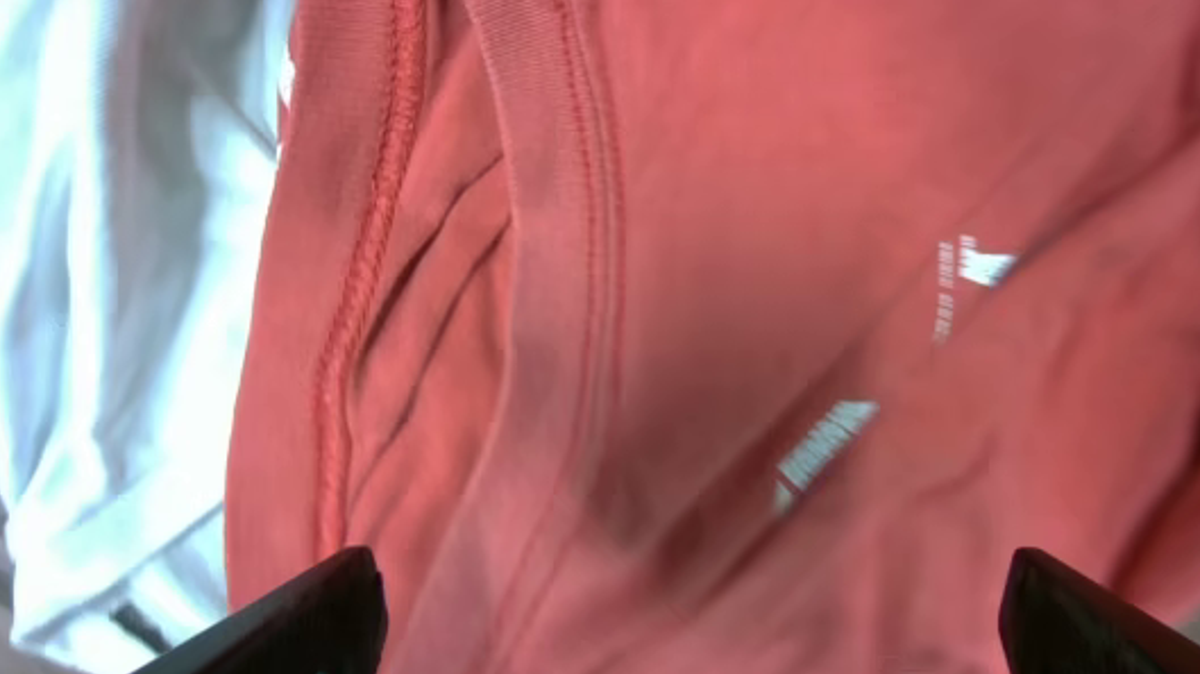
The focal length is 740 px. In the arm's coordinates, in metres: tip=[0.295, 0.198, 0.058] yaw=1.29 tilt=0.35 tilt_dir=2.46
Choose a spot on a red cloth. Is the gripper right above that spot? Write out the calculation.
Red cloth: at (681, 416)
Going straight down, the gripper lands at: (655, 450)
Error right in the image ≈ 0.005 m
Error up in the image ≈ 0.008 m
Image right, in the arm's axes = (cos(yaw), sin(yaw)) = (cos(1.29), sin(1.29)) = (0.277, 0.961)
Image up, in the arm's axes = (-sin(yaw), cos(yaw)) = (-0.961, 0.277)
Move = error right × image right + error up × image up = 0.005 × (0.277, 0.961) + 0.008 × (-0.961, 0.277) = (-0.006, 0.007) m
Goal = tip + move = (0.295, 0.198) + (-0.006, 0.007) = (0.289, 0.205) m
Distance to move = √((-0.006)² + 0.007²) = 0.009 m
Lined up (within 0.02 m)? 0.009 < 0.02, so yes
